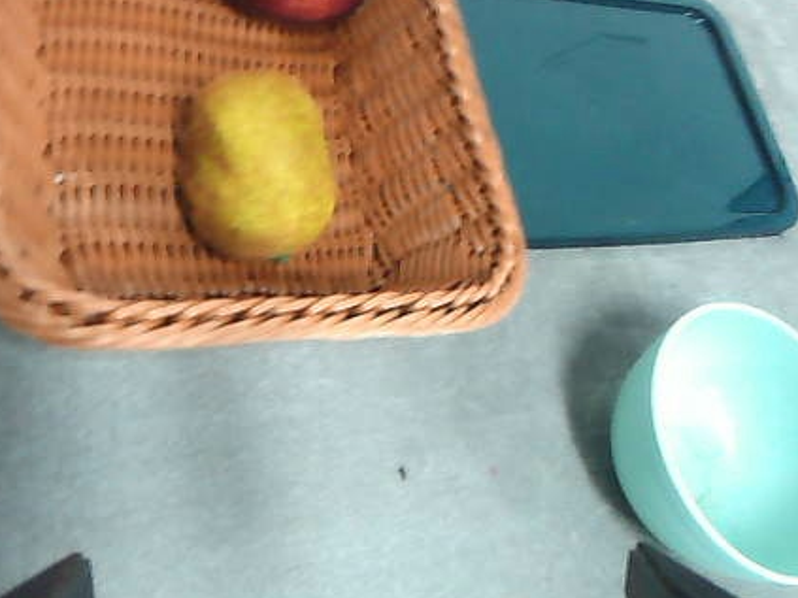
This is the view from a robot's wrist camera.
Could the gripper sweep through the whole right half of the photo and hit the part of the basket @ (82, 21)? no
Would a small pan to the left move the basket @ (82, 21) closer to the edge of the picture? no
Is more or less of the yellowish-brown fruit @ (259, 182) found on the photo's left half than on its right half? more
